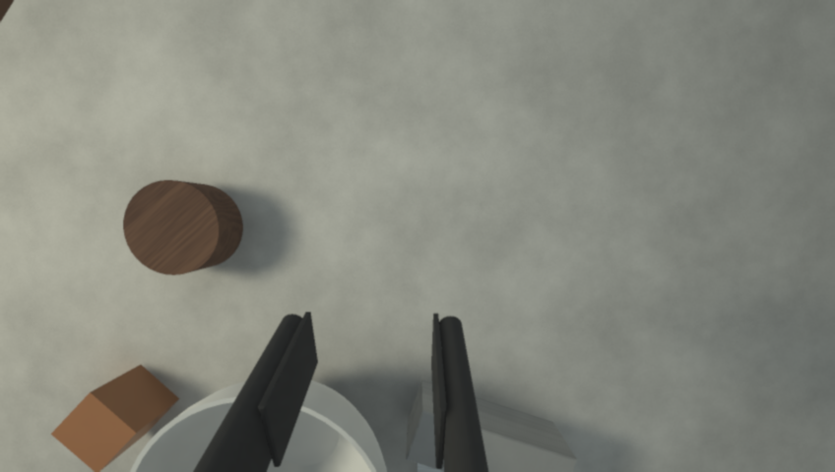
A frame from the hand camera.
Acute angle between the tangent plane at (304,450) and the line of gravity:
90 deg
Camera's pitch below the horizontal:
86 deg
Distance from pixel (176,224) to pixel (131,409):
127 millimetres
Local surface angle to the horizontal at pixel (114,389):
90 deg
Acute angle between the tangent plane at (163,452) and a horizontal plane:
80 deg
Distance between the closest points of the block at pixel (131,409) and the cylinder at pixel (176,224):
84 millimetres
